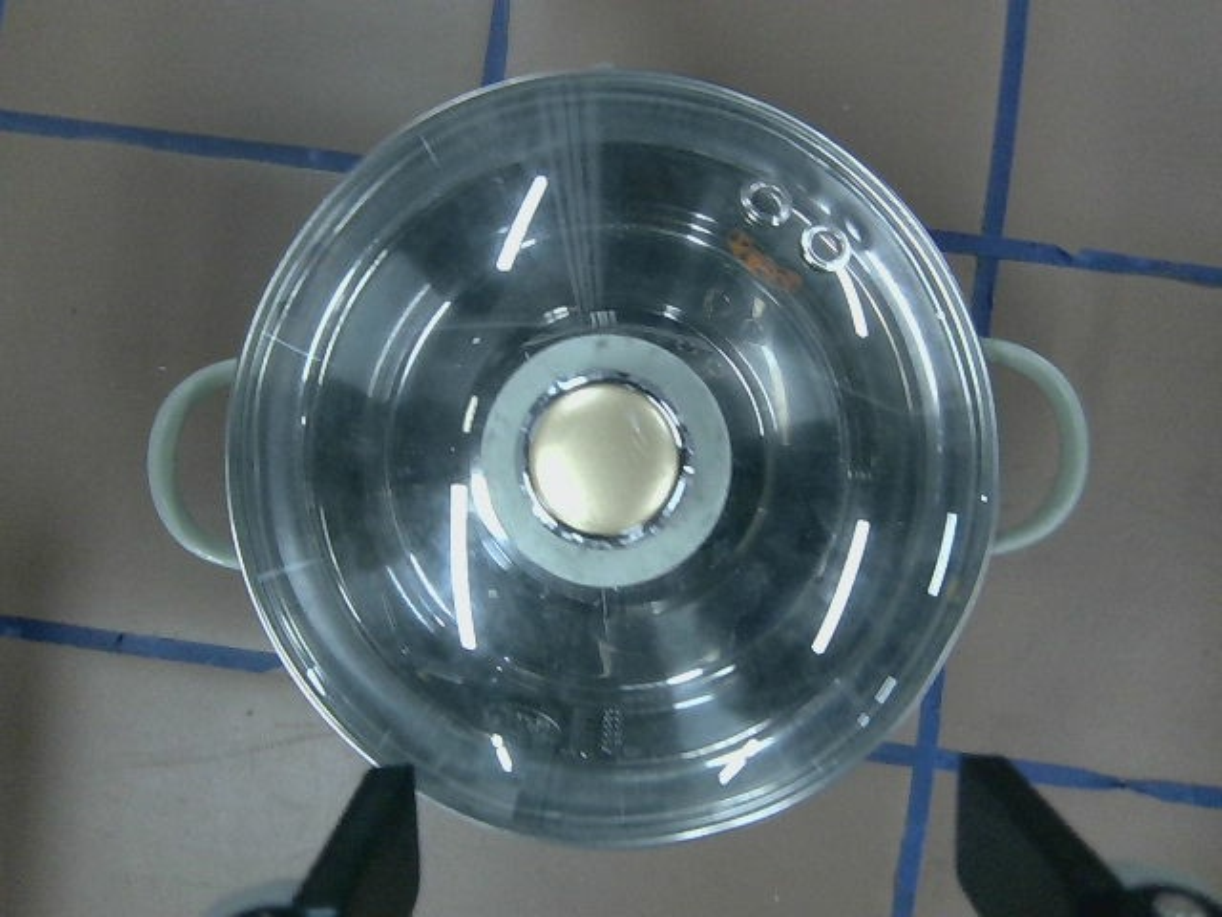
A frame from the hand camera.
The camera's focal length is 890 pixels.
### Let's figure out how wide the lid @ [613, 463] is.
My estimate is 23.9 cm.

